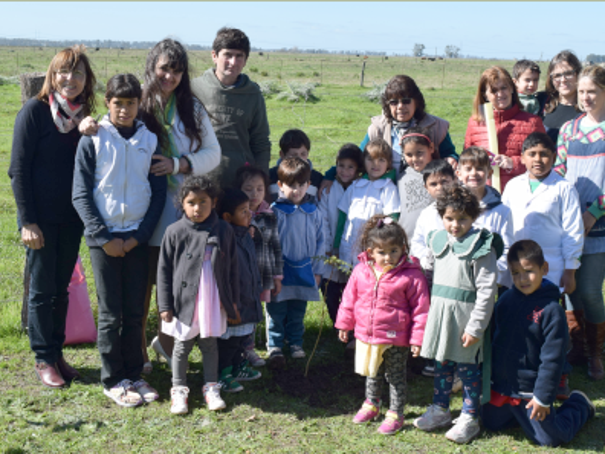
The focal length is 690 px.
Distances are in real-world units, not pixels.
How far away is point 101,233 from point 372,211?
176 cm

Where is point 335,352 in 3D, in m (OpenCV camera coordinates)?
(0.25, 0.97, 5.33)

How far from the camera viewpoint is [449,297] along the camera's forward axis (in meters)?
3.87

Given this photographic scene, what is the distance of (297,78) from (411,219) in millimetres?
36028

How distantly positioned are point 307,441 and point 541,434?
52.0 inches

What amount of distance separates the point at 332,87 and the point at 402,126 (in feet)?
91.7

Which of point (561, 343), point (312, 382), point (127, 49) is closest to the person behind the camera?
point (561, 343)

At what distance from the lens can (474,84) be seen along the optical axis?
36.2 m

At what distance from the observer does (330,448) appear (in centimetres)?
389

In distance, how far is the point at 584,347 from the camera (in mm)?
4996

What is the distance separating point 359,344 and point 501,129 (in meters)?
1.85

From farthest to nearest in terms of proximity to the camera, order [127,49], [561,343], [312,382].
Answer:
[127,49] → [312,382] → [561,343]

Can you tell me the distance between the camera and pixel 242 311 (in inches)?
171

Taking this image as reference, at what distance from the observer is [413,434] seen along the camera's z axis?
401 centimetres

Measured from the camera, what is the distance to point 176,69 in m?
4.23

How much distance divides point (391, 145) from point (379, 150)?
10.3 inches

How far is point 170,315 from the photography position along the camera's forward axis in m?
4.18

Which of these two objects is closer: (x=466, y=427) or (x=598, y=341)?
(x=466, y=427)

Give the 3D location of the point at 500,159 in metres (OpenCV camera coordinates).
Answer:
(1.34, -0.46, 4.66)

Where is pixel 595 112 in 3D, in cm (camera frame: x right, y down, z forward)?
(190, -74, 445)

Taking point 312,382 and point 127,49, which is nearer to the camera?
point 312,382

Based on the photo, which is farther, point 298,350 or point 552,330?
point 298,350

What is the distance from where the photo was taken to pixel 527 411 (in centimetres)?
389
